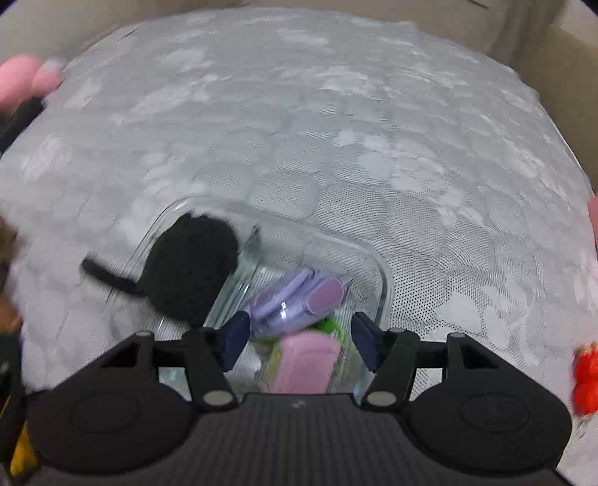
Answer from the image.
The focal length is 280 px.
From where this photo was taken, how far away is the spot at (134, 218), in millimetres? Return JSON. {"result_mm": 273}
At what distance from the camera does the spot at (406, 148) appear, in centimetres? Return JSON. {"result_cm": 33.7}
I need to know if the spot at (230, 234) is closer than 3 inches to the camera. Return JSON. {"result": false}
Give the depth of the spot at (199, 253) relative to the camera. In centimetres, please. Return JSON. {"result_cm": 19.0}
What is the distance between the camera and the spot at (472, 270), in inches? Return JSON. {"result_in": 10.0}
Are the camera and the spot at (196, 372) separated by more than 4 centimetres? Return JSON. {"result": true}
